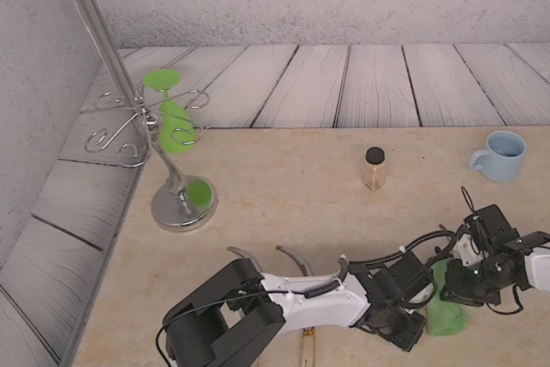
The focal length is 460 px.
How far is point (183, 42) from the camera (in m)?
1.07
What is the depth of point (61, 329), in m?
0.91
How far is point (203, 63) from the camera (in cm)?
111.5
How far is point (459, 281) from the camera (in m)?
0.81
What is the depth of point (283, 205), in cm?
108.7
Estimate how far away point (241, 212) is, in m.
1.08
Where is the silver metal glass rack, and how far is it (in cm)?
(184, 204), 107.6 cm
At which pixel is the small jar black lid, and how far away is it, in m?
(373, 163), 1.054 m
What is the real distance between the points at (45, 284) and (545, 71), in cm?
117.2
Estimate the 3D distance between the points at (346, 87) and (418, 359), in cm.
65.4
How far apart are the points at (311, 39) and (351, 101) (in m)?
0.21
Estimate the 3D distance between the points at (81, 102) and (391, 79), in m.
0.70
